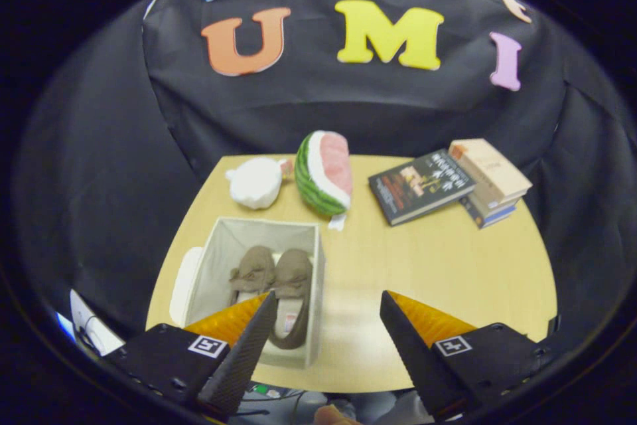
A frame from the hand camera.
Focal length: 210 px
Question: If you stood in front of the camera looking at it, would the dark book at pixel 418,186 be on your right?
A: yes
B: no
Answer: B: no

Question: In 'from the camera, the dark book at pixel 418,186 is on the ___ of the white plush toy at pixel 256,178', which option is incorrect, left or right?
A: left
B: right
Answer: A: left

